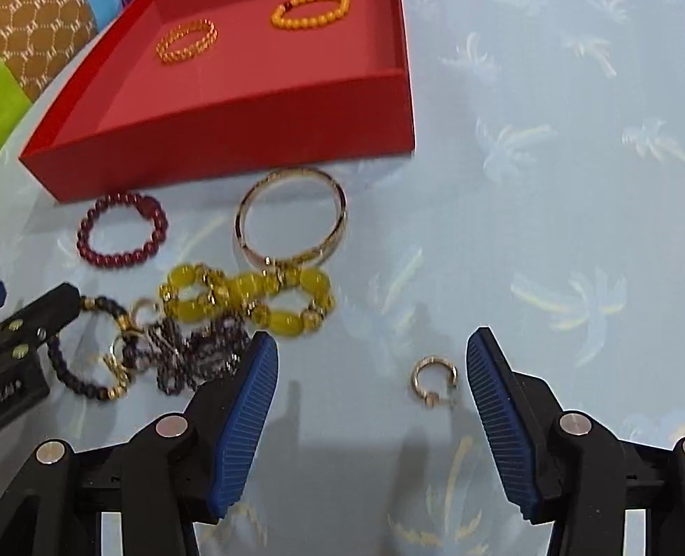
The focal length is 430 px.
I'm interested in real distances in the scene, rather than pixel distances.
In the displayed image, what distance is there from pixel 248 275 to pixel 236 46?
0.22 meters

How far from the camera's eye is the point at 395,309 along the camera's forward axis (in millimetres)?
175

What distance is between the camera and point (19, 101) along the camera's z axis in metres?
0.34

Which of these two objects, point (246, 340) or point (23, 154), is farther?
point (23, 154)

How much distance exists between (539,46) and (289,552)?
0.31 meters

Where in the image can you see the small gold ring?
(433, 380)

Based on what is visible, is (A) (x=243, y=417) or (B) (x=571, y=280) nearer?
(A) (x=243, y=417)

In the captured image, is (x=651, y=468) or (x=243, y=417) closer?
(x=651, y=468)

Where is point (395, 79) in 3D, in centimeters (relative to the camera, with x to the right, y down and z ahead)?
(2.2, -8.3, 16.7)

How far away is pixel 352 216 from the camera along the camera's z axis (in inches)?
7.90

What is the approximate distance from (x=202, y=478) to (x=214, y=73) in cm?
29.1

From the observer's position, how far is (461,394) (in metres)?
0.15

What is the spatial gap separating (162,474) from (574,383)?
14.2 centimetres

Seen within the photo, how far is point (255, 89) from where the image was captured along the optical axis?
262 mm

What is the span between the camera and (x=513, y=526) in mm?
127

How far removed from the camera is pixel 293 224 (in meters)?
0.20

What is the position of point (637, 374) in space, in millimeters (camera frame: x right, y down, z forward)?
(114, 41, 139)

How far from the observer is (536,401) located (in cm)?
8.5
